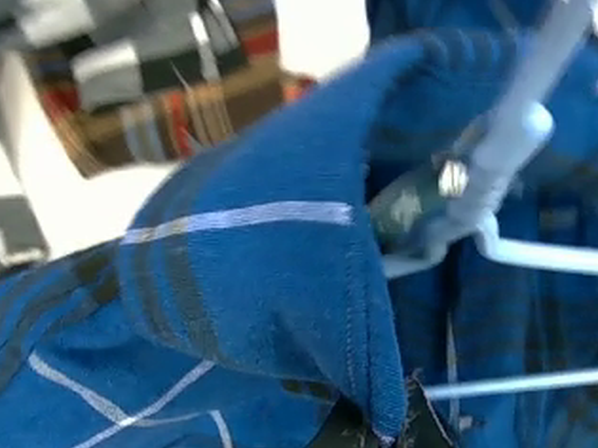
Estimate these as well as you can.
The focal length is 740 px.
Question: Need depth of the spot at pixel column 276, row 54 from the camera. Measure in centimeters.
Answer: approximately 48.8 centimeters

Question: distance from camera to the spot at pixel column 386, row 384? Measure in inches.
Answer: approximately 4.6 inches

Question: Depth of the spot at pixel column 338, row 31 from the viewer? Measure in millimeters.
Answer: approximately 486 millimeters

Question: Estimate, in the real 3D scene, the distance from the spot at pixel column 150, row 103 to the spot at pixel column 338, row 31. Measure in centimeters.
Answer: approximately 12.6 centimeters

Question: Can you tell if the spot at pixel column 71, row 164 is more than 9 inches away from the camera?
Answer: yes

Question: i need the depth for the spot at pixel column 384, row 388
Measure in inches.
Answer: approximately 4.6 inches

